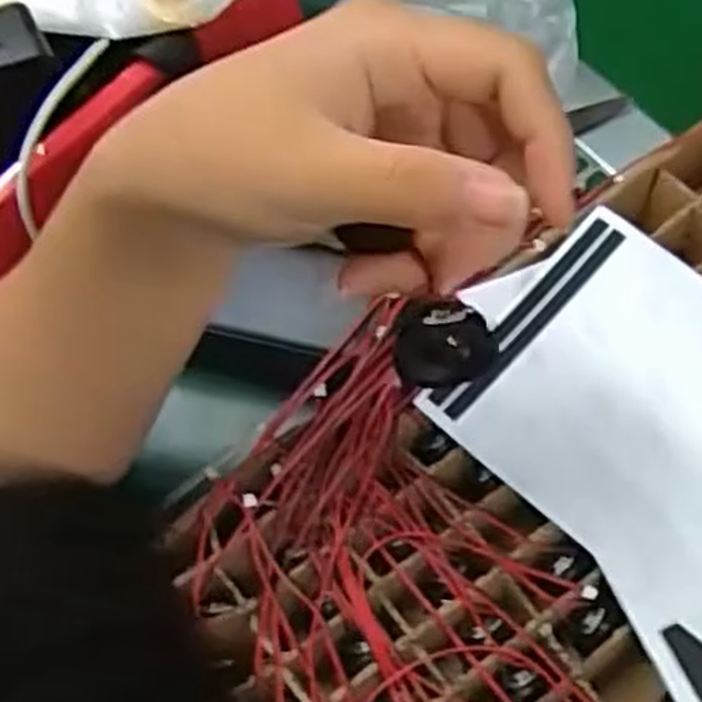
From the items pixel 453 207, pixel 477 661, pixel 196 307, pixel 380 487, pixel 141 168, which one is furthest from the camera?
pixel 380 487

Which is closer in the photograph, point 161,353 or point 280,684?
point 161,353

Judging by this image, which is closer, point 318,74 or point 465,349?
point 318,74

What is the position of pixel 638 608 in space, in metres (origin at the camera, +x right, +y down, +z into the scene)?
(0.106, 0.096, 0.339)

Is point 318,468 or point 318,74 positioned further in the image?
point 318,468

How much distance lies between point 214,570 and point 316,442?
6.4cm

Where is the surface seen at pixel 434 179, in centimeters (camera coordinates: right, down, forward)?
(1.9, -3.8, 21.8)

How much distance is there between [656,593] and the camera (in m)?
0.342

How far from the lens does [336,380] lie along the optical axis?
399 millimetres

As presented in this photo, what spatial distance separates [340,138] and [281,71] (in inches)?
0.93

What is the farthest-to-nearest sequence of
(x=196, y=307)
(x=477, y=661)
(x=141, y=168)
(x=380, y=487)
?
(x=380, y=487) > (x=477, y=661) > (x=196, y=307) > (x=141, y=168)

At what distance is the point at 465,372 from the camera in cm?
28.6

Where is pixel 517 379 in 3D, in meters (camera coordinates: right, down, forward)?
(0.069, 0.012, 0.392)

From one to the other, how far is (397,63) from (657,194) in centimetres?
23.3

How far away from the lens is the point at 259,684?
35.9cm

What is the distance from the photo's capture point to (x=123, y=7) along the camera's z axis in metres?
0.468

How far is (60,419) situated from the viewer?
13.68 inches

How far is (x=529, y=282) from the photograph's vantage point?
0.411 meters

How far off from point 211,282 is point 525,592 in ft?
0.533

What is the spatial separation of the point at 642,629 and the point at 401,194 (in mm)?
203

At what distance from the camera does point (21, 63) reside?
1.470ft

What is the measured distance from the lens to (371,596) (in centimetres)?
36.3
